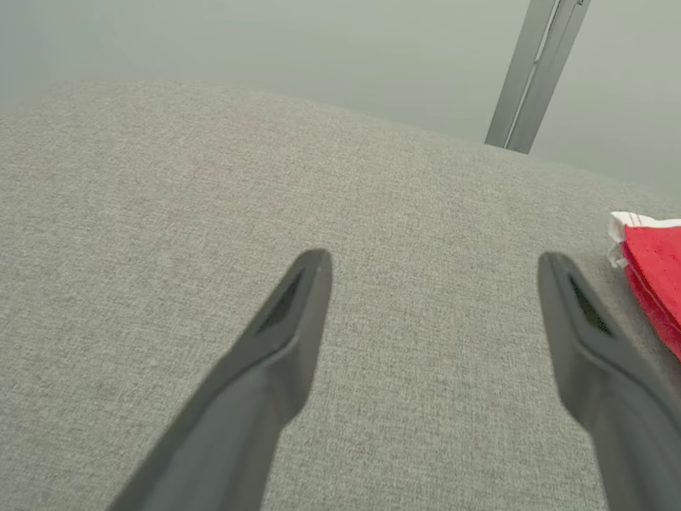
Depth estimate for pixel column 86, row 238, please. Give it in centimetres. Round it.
28 cm.

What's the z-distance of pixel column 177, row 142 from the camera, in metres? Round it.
0.36 m.

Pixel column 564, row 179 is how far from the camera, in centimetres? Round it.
41 cm.

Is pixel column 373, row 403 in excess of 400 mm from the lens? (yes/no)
No.

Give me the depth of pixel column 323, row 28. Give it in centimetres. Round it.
72 cm.

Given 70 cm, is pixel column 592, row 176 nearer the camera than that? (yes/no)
Yes.

